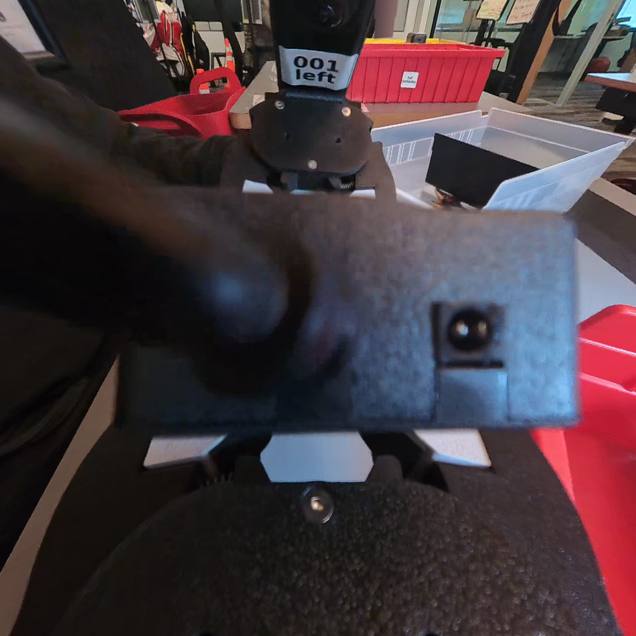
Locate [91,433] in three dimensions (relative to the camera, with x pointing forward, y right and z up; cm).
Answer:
(19.7, -16.7, -8.5)

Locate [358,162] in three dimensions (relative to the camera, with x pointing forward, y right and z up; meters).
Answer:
(0.157, 0.024, 0.092)

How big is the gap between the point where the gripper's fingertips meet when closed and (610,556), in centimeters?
22.1

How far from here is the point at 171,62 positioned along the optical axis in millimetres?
3135

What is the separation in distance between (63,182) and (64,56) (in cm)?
72.7

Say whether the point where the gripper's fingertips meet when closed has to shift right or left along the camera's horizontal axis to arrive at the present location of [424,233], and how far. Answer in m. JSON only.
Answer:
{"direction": "right", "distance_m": 0.018}

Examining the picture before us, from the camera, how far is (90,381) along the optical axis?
0.729 ft

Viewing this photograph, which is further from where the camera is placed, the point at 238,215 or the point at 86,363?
the point at 86,363

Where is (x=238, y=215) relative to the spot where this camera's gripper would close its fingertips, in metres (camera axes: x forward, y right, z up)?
(-0.100, -0.013, 0.009)

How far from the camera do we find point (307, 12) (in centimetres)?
10.8

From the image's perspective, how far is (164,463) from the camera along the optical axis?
0.060m

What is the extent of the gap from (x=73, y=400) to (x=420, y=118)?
33.11 inches

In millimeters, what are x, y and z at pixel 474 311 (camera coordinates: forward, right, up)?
(44, 26, 1)

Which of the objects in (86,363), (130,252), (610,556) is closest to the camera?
(130,252)

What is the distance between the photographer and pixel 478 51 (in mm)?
647

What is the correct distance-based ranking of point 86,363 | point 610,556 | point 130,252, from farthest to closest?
point 86,363 > point 610,556 > point 130,252

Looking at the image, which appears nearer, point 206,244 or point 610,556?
point 206,244

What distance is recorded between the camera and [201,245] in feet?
0.137

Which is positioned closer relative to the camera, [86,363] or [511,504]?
[511,504]

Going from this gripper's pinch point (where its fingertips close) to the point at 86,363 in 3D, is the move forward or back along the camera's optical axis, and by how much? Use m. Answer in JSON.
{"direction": "forward", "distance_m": 0.082}

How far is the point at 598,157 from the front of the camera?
1.074ft

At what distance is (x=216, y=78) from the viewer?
0.905 meters

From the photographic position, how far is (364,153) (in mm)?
159

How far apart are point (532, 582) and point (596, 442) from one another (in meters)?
0.232

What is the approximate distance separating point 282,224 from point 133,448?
6.2cm

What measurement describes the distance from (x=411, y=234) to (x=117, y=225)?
4.5 centimetres

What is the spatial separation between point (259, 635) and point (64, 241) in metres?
0.061
